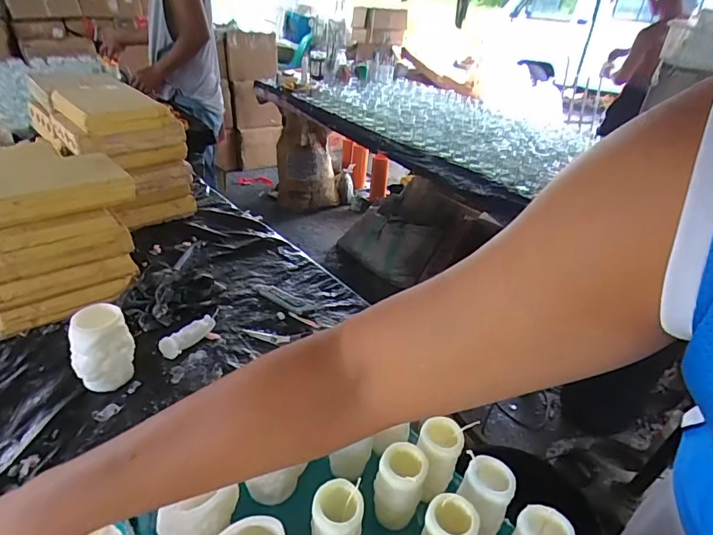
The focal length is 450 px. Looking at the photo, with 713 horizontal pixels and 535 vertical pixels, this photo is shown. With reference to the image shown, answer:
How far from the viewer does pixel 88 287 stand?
732 mm

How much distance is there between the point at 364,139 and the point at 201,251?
117.7 centimetres

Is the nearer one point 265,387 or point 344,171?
point 265,387

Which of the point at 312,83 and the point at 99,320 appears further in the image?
the point at 312,83

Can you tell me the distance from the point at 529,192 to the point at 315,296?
1.025 metres

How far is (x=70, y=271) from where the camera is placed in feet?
2.306

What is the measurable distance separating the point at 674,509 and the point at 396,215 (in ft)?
5.910

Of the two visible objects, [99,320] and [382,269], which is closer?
[99,320]

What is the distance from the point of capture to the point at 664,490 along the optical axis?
1.842ft

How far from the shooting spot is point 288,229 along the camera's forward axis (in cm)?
255.4

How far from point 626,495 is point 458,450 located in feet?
3.434

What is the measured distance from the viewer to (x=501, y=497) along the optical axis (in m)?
0.470

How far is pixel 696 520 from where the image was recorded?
1.607 ft

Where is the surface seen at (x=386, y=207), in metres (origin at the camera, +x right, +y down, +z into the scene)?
(0.149, -0.300, 2.240)

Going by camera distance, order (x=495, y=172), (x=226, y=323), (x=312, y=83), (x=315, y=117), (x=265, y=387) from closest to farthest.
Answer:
(x=265, y=387), (x=226, y=323), (x=495, y=172), (x=315, y=117), (x=312, y=83)

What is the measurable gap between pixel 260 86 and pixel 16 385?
204.0 centimetres

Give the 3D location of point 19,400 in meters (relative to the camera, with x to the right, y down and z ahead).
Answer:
(-0.446, 0.175, 0.592)

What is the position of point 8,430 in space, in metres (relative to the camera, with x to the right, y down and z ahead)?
(-0.428, 0.200, 0.550)

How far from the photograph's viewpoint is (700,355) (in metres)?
0.202

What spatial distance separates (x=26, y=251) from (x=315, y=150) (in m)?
1.982

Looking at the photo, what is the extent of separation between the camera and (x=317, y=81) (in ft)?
8.037

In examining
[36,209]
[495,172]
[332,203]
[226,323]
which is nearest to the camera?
[36,209]

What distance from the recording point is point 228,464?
12.73 inches
